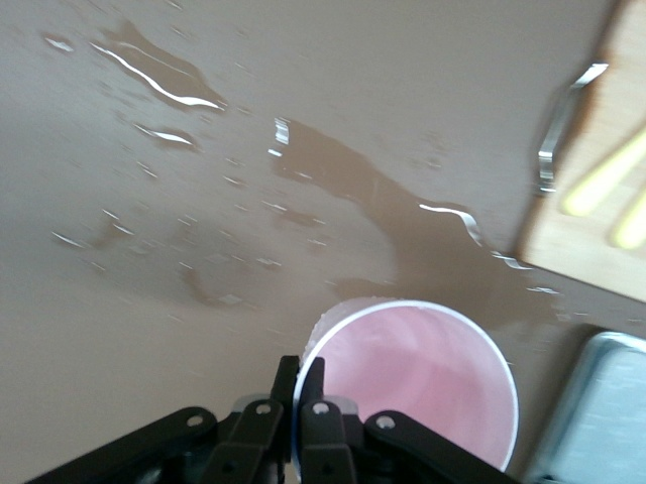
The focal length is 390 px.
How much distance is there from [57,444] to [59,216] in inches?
8.29

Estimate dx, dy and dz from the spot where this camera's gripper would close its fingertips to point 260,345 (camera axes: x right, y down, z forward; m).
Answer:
(-0.048, 0.027, 0.188)

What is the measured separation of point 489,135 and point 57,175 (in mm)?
358

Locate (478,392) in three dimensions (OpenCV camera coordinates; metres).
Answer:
(0.062, 0.059, 0.158)

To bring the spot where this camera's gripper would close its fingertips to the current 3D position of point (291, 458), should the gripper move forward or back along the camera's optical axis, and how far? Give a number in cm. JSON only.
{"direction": "back", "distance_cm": 3.6}

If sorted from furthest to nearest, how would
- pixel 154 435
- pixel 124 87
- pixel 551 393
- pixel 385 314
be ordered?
pixel 551 393, pixel 124 87, pixel 385 314, pixel 154 435

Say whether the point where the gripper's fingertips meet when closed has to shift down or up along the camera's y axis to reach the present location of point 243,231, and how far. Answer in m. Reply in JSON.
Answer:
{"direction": "up", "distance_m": 0.075}

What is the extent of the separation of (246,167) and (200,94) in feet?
0.22

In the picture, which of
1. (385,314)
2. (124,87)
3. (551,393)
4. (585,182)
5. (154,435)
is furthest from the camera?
(551,393)

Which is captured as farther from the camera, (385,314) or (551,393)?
(551,393)

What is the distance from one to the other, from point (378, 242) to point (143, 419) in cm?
26.9

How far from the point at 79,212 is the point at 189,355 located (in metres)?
0.15

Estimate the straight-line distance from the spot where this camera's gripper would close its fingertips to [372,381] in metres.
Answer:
0.05

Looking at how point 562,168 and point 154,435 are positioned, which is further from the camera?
point 562,168

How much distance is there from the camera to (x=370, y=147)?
12.85 inches

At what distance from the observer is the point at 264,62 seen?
0.31m

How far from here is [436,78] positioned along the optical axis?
1.049 feet

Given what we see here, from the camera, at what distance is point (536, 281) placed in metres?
0.36

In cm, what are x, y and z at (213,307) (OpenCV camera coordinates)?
(-9.9, 5.3, 34.2)

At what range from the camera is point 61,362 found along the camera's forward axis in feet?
1.12

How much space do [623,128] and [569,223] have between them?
8.8cm

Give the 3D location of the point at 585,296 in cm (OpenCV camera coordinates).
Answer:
(24.6, 4.8, 36.8)

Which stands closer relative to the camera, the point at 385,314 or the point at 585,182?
the point at 385,314

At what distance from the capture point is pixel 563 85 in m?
0.33

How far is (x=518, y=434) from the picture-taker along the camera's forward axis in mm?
392

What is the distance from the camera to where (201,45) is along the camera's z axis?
30.2 centimetres

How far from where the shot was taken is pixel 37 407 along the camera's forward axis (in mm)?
347
